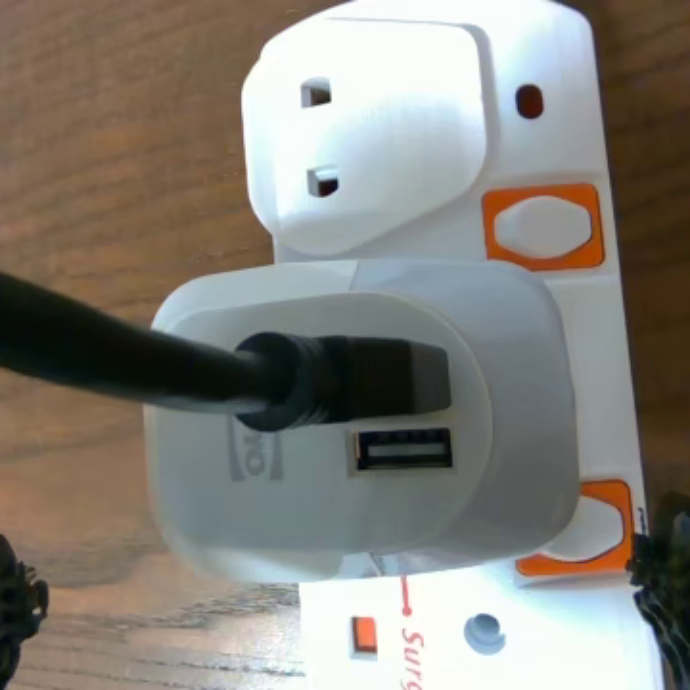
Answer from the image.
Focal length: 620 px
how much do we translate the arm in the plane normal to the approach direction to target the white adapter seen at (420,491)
Right: 0.02 metres, up: 0.02 metres.
